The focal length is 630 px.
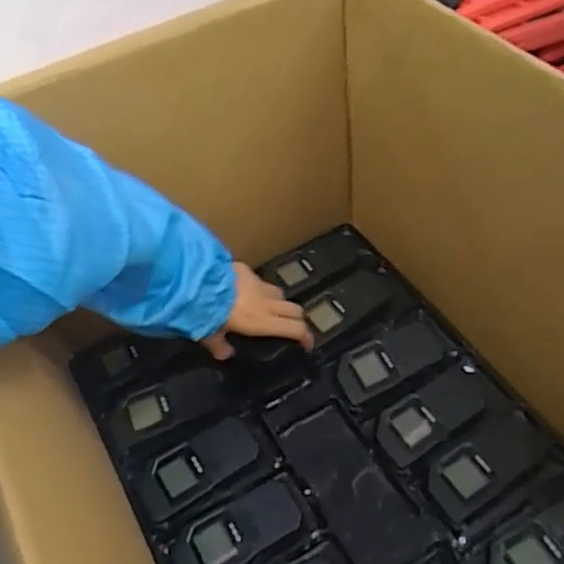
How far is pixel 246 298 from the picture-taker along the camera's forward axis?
1.930 feet

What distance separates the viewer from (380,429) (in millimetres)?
612

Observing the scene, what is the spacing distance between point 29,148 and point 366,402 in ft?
1.37

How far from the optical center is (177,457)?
592 mm

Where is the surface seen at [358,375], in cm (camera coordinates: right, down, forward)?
(7.7, 9.4, 64.2)

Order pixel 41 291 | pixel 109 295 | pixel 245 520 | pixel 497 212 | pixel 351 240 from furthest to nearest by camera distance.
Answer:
1. pixel 351 240
2. pixel 497 212
3. pixel 245 520
4. pixel 109 295
5. pixel 41 291

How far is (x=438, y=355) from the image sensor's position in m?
0.65

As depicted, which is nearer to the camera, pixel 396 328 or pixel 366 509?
pixel 366 509

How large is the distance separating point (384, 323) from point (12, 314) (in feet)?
1.50

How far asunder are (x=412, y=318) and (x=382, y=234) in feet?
0.41

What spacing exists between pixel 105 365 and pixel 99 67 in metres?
0.30

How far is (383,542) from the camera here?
22.05 inches

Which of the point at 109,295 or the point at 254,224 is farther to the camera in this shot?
the point at 254,224

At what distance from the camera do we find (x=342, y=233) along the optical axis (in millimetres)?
768

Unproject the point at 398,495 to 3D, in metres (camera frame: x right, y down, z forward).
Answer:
(0.105, 0.192, 0.580)

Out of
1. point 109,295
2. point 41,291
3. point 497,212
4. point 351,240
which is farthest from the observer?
point 351,240

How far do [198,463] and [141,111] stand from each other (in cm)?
35.1

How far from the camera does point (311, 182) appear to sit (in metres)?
0.73

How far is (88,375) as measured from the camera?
0.66 m

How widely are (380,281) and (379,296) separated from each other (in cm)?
2.2

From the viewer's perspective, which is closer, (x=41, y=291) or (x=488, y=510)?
(x=41, y=291)

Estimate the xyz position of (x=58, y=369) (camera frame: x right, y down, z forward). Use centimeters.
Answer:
(-23.1, 9.0, 65.4)

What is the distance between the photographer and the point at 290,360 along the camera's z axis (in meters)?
0.66
